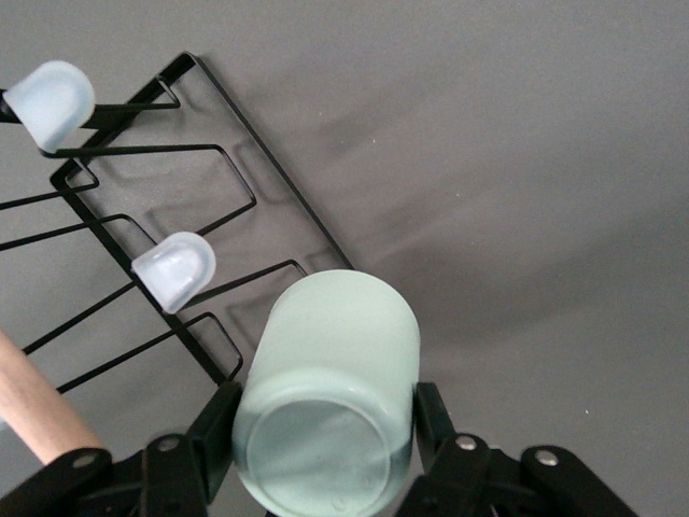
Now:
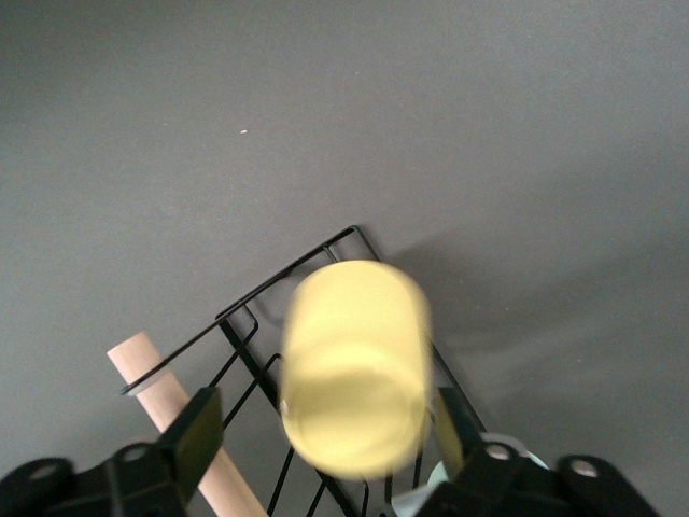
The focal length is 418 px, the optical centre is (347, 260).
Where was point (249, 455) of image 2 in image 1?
[116, 342]
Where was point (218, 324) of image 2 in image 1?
[58, 192]
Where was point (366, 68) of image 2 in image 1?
out of view
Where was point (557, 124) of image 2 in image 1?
out of view
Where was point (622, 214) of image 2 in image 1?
[490, 19]
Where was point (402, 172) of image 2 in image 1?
out of view
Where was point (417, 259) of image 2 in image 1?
[269, 92]
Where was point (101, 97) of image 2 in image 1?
out of view
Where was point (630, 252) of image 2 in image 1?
[502, 64]
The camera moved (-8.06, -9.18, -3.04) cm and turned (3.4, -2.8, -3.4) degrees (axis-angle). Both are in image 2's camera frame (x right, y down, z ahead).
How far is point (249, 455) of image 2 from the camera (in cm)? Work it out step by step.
Match in image 1: (116, 342)
Lens distortion: small
Without the rotation = (116, 342) rotated by (-3.4, 2.8, 3.4) degrees = (134, 352)
Shift in x = 134 - 249 = -115 px
Pixels from centre = 134 - 347 = -213 px
Depth = (focal length · move right - pixels from centre · move ahead) / shift = (418 · (-8.06) - (-213) · (-3.04)) / (-115) = (-3369.08 - 647.52) / (-115) = -4016.6 / (-115) = 34.9 cm
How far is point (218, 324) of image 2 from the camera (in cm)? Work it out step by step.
Match in image 1: (58, 192)
Lens distortion: small
Without the rotation = (58, 192) rotated by (-3.4, 2.8, 3.4) degrees = (93, 203)
Shift in x = 93 - 218 = -125 px
Pixels from centre = 93 - 347 = -254 px
Depth = (focal length · move right - pixels from centre · move ahead) / shift = (418 · (-8.06) - (-254) · (-3.04)) / (-125) = (-3369.08 - 772.16) / (-125) = -4141.24 / (-125) = 33.1 cm
